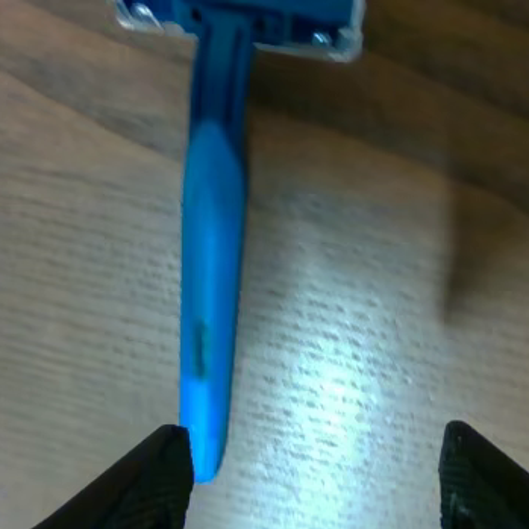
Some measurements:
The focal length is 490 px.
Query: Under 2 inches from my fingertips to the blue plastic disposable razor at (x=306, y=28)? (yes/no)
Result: no
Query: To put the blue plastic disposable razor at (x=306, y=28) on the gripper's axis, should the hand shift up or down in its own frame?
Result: up
